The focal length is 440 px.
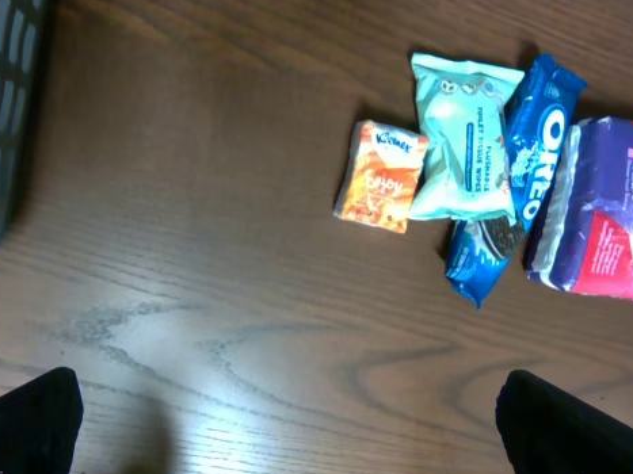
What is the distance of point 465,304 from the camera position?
381 millimetres

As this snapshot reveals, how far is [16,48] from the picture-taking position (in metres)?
0.22

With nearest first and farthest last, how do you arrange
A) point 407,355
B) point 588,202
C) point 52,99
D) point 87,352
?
point 52,99 → point 87,352 → point 588,202 → point 407,355

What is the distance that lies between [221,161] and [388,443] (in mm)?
274

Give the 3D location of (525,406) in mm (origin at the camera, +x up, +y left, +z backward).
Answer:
(-34, -41, -89)

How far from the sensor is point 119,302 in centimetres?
31.4

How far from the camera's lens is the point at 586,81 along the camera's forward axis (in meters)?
0.36

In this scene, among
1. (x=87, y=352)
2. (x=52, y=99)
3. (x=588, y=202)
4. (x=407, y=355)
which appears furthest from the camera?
(x=407, y=355)

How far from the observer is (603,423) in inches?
2.85

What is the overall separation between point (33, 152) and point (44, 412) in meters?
0.27

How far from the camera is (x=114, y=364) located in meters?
0.32

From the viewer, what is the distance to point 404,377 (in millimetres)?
376

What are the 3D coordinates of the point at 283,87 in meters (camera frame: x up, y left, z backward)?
(0.110, 0.024, -0.323)

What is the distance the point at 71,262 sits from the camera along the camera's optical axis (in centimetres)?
30.3

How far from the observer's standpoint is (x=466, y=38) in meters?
0.35

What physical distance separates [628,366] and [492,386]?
142 mm

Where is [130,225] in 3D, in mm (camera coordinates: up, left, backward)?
(8, 134, -309)

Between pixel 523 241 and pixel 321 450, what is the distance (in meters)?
0.24

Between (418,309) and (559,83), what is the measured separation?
0.666 ft

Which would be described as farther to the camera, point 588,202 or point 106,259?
point 588,202

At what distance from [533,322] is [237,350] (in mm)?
259

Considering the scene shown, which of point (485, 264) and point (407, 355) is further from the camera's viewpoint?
point (407, 355)

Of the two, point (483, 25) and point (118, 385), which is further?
point (483, 25)
